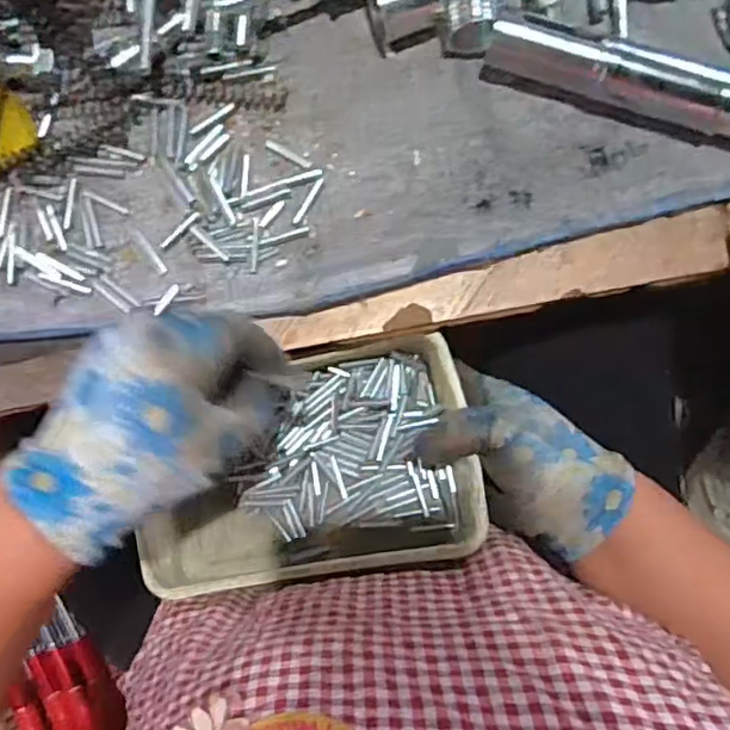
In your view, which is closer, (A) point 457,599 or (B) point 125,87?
(A) point 457,599

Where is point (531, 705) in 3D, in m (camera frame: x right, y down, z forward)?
(0.064, 0.133, 0.246)

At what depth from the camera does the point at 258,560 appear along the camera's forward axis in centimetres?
41.1

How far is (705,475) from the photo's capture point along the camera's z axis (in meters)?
0.89

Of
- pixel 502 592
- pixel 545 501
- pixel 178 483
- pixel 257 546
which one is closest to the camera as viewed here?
pixel 178 483

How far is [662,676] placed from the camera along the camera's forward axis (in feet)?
0.88

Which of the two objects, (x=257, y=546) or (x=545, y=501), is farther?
(x=257, y=546)

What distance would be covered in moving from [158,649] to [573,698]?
0.22 metres

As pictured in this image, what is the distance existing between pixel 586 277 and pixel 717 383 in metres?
0.57

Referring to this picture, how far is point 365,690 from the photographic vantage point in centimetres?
25.4

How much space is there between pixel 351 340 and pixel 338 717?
0.20 metres

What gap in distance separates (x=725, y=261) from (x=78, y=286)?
0.35m

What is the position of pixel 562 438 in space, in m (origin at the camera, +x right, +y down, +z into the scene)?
(0.105, 0.042, 0.365)

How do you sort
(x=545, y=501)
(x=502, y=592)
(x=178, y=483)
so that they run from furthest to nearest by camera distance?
(x=545, y=501)
(x=502, y=592)
(x=178, y=483)

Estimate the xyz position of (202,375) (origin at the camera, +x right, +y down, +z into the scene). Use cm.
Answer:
(-6.8, 0.5, 27.2)

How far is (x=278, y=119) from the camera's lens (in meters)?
0.39

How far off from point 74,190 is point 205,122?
0.271ft

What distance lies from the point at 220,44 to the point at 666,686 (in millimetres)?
380

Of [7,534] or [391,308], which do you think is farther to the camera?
[391,308]

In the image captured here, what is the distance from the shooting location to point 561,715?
24.1 centimetres

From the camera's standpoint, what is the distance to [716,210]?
0.39m

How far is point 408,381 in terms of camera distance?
426mm

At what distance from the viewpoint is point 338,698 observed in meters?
0.25
